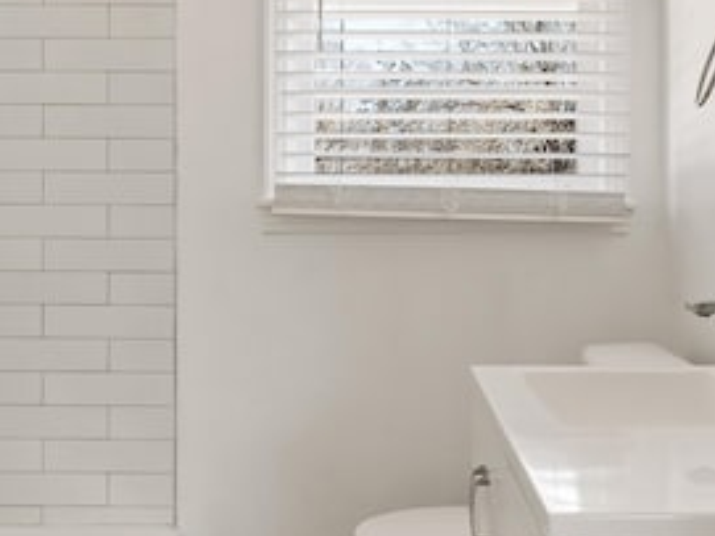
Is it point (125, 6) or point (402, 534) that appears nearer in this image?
point (402, 534)

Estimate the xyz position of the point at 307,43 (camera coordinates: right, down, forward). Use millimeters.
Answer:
(-118, -534, 2775)

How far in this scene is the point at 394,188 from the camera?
2.72 meters

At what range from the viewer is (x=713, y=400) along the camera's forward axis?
5.42 ft

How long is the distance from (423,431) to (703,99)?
108 centimetres

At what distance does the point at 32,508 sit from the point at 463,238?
47.3 inches

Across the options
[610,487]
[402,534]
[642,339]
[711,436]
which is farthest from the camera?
[642,339]

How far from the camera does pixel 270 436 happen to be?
109 inches

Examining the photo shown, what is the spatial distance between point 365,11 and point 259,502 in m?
1.19

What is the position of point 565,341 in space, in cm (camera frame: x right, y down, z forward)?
(50, 18, 276)

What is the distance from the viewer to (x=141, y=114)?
2790 millimetres

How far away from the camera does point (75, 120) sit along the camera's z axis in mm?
2797

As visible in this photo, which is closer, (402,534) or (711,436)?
(711,436)

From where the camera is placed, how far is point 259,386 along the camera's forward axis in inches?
109

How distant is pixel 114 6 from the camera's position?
2.79m

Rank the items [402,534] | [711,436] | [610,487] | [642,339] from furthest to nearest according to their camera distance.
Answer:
1. [642,339]
2. [402,534]
3. [711,436]
4. [610,487]

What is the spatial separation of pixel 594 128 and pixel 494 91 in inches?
10.1

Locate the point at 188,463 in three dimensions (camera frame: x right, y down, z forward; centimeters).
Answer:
(-40, 46, 279)

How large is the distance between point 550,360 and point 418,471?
16.0 inches

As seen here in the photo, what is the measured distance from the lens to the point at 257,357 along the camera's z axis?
278cm

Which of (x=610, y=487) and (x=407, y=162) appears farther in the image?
(x=407, y=162)

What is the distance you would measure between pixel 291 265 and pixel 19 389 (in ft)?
2.33

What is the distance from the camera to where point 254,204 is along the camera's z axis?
277 centimetres
